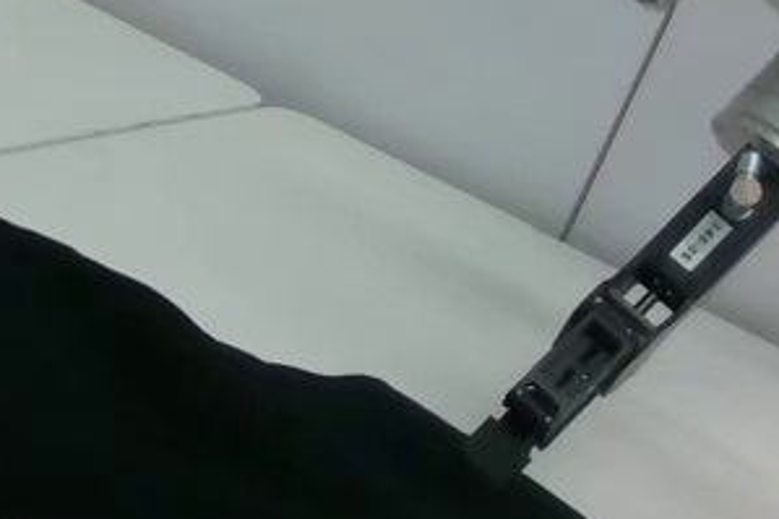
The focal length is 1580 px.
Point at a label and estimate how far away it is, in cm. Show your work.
Position in the image: (709, 233)
Edges: (678, 264), (722, 220)
Apparent size = √((722 − 678)² + (264 − 220)²) = 62 px
Physical size ≈ 2.0 cm
Distance from the camera = focal length × physical size / apparent size = 1580 × 2.0 / 62 = 51.0 cm
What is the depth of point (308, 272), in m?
0.706
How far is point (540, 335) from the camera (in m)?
0.733
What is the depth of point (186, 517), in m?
0.464
